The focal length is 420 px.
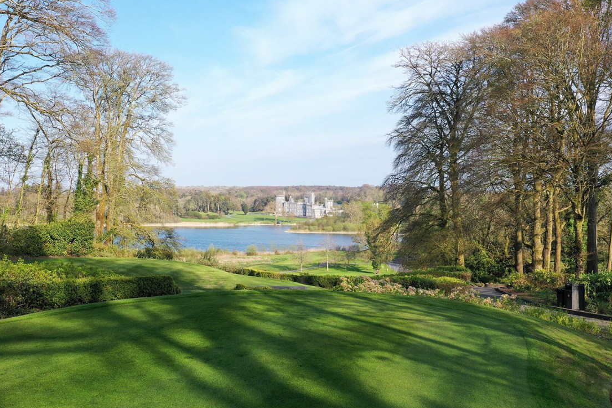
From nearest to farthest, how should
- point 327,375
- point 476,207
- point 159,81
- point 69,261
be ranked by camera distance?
point 327,375 < point 69,261 < point 476,207 < point 159,81

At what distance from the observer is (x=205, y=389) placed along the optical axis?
165 inches

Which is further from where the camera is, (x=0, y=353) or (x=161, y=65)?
(x=161, y=65)

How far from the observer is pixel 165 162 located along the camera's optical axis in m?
30.5

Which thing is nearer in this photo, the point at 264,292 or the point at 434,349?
the point at 434,349

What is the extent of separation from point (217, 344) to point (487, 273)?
74.7ft

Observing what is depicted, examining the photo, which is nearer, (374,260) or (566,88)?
(566,88)

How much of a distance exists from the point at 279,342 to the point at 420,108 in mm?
21651

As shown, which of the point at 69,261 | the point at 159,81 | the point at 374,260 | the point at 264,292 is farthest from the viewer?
the point at 374,260

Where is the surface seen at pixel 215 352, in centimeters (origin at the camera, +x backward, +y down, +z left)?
(-524, 189, 115)

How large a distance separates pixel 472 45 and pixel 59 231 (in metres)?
23.7

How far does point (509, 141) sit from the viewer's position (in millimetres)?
18317

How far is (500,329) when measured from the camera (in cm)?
766

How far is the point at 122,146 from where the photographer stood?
28.4 meters

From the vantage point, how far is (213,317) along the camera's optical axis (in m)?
6.97

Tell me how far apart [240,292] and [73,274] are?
13.5ft

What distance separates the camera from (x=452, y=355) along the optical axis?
19.3 feet

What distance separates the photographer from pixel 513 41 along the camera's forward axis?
19844mm

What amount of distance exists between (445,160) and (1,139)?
20864 millimetres

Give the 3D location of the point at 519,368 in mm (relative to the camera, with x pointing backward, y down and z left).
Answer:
(-5643, 2124, -2723)

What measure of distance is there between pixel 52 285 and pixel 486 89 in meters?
20.7

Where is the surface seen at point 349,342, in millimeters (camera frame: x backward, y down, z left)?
(-6010, 1970, -609)

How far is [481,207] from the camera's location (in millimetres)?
20725
